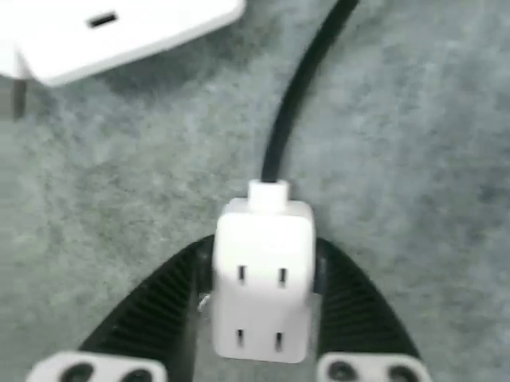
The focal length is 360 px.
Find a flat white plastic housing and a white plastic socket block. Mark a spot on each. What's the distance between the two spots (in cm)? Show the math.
Flat white plastic housing: at (119, 31), depth ≈ 7.6 cm
White plastic socket block: at (264, 278), depth ≈ 10.8 cm
Difference across the image ≈ 6.7 cm
Depth difference = 10.8 − 7.6 = 3.2 cm
Total distance = √(difference across the image² + depth difference²) = √(6.7² + 3.2²) = 7.4 cm
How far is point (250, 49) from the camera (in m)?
0.097
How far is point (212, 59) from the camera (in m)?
0.098
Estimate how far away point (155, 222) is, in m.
0.123
